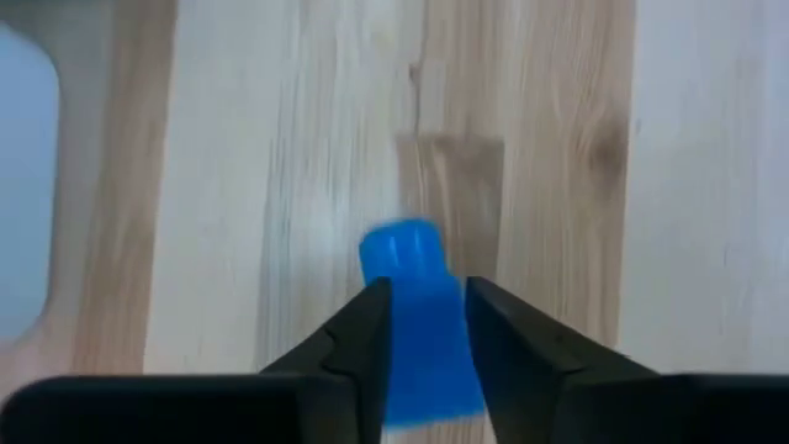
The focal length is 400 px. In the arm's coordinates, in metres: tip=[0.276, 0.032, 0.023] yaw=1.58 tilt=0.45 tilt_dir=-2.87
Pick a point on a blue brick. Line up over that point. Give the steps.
Blue brick: at (417, 313)
Spot straight below the gripper: (434, 293)
Offset right in the image ≈ -0.005 m
Offset up in the image ≈ -0.005 m
Image right, in the arm's axes = (cos(yaw), sin(yaw)) = (cos(1.58), sin(1.58)) = (-0.009, 1.000)
Image up, in the arm's axes = (-sin(yaw), cos(yaw)) = (-1.000, -0.009)
Move = offset right × image right + offset up × image up = -0.005 × (-0.009, 1.000) + (-0.005) × (-1.000, -0.009) = (0.005, -0.005) m
New position = tip + move = (0.276, 0.032) + (0.005, -0.005) = (0.281, 0.027) m
Length of the move = √(0.005² + (-0.005)²) = 0.007 m
Lined up before moving (within 0.02 m)? 0.007 < 0.02, so yes
